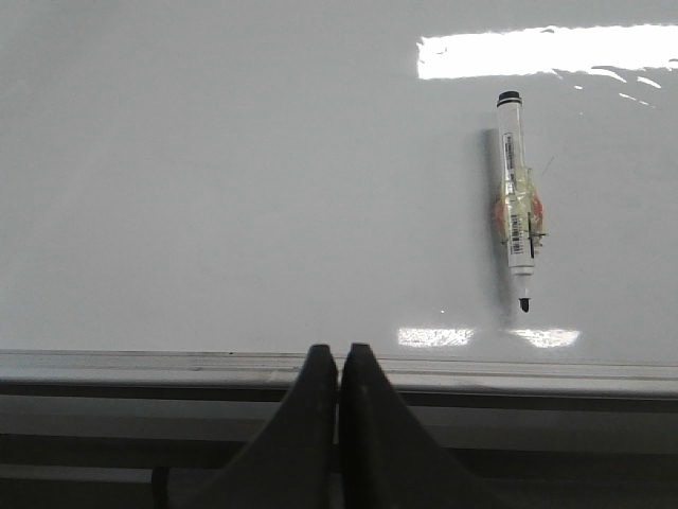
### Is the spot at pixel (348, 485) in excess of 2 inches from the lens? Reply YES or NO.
YES

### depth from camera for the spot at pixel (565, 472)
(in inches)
The image puts the spot at pixel (565, 472) at a depth of 14.3 inches.

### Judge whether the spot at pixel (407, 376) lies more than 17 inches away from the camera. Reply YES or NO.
NO

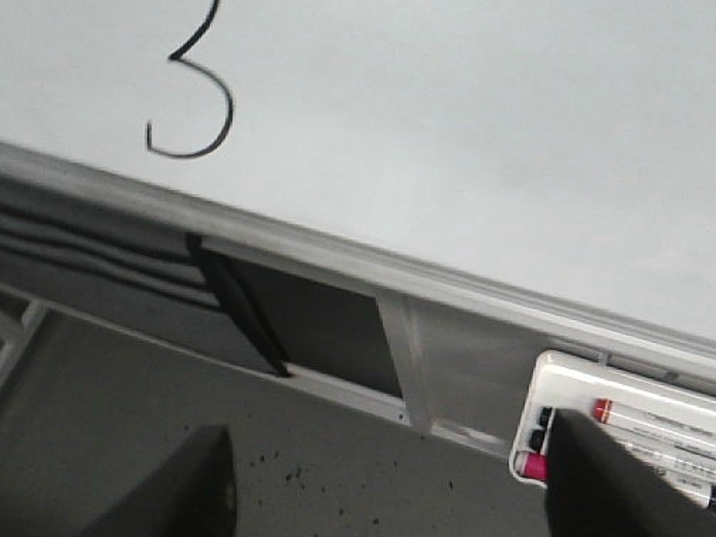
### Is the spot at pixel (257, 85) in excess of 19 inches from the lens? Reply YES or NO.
NO

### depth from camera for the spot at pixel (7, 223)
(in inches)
The image puts the spot at pixel (7, 223) at a depth of 23.3 inches.

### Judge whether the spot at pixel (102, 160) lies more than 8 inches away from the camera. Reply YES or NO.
YES

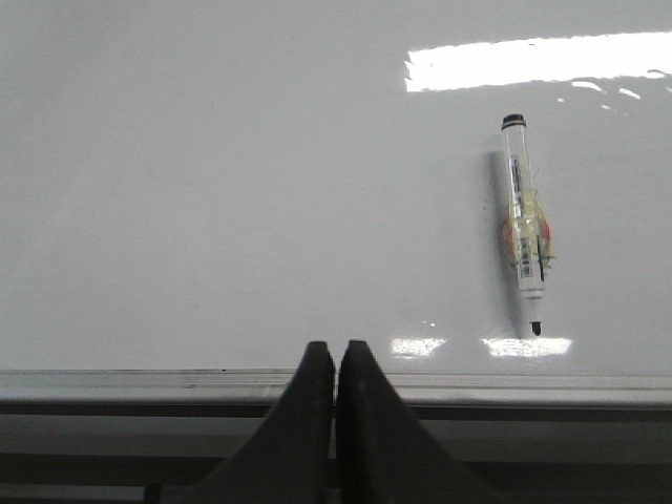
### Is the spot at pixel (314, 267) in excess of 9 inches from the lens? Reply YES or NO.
YES

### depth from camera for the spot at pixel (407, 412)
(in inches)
The image puts the spot at pixel (407, 412) at a depth of 3.4 inches.

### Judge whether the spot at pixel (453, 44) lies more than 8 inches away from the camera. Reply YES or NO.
YES

